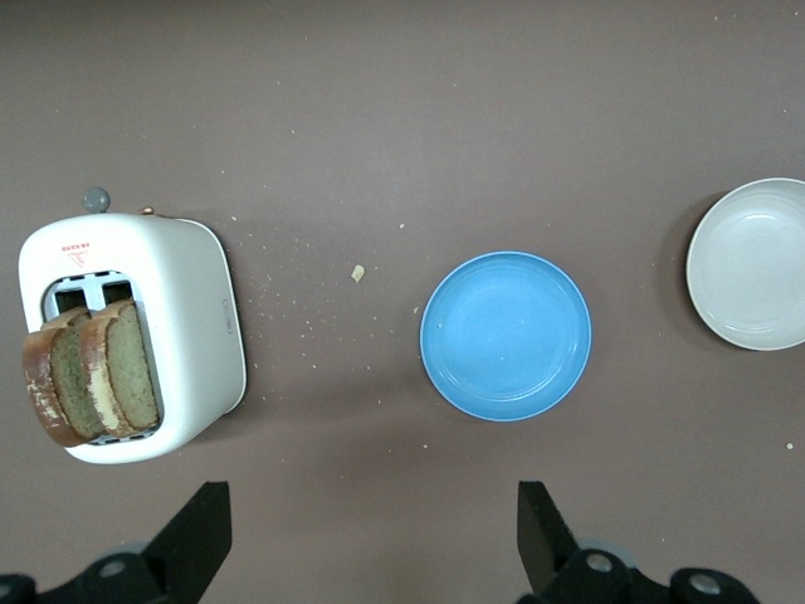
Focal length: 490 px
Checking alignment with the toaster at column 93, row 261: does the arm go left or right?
left
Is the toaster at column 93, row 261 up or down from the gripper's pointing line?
up
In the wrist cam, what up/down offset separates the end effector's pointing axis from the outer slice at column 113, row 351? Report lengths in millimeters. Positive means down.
-9
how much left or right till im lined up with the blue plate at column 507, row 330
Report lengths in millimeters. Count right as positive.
129
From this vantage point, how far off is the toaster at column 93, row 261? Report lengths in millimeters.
412
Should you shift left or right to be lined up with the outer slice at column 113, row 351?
left
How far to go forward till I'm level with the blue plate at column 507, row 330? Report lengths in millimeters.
416
